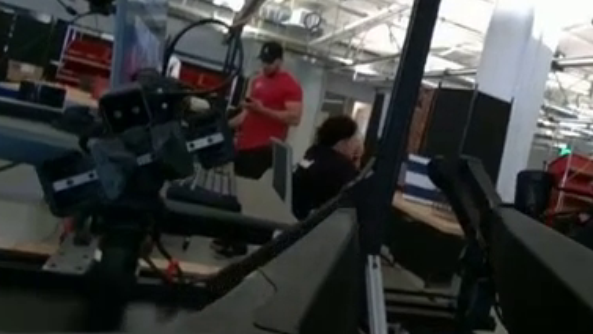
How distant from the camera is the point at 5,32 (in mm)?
5730

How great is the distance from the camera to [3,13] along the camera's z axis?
570.2 cm

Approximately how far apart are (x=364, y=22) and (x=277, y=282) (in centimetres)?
557.0

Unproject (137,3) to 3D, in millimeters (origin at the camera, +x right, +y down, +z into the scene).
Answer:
(-349, -366, 1193)

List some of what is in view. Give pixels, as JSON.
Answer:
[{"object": "table", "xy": [427, 244]}]

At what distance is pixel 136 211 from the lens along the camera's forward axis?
0.736 metres

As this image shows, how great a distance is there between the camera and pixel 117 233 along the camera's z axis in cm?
74.4

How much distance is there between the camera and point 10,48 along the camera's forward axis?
19.052ft

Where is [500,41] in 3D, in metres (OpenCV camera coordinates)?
(1.860, -1.139, 4.369)

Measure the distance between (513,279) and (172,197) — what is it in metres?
1.091

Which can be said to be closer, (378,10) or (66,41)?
(378,10)

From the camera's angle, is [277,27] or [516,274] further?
[277,27]

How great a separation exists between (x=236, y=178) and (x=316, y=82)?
12.947ft

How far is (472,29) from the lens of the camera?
487.0cm

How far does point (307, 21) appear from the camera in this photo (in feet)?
18.027

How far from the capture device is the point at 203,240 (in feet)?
3.878

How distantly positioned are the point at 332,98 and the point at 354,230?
215.43 inches
